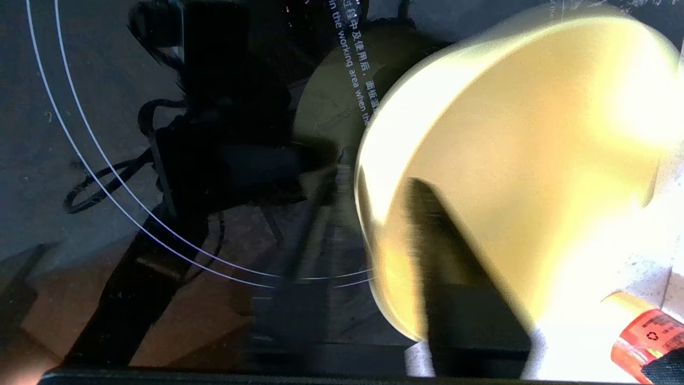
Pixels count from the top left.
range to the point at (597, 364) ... 11.8 inches
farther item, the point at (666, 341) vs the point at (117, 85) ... The point at (666, 341)
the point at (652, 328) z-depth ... 10.5 inches
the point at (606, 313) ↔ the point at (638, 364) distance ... 1.6 inches
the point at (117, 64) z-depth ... 5.8 inches
